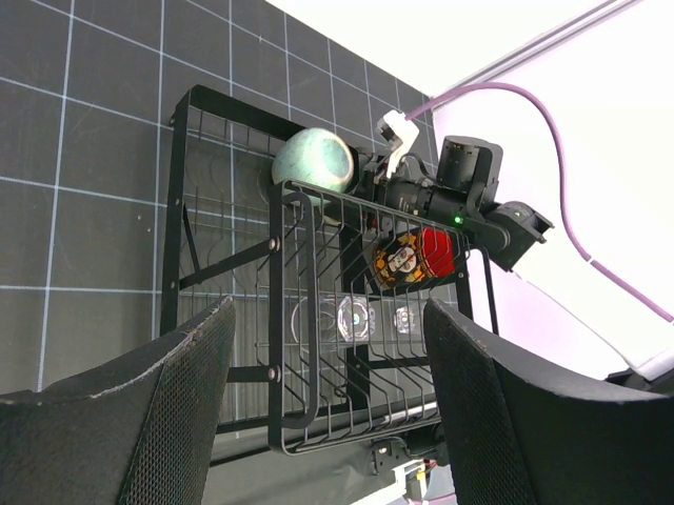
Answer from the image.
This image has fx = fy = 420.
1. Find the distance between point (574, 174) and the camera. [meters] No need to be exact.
0.85 meters.
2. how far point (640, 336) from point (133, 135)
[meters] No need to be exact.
0.61 meters.
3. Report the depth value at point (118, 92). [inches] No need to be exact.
20 inches.
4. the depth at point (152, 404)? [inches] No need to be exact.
3 inches.
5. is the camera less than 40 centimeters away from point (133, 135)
No.
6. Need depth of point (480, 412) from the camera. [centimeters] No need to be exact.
9 centimeters.
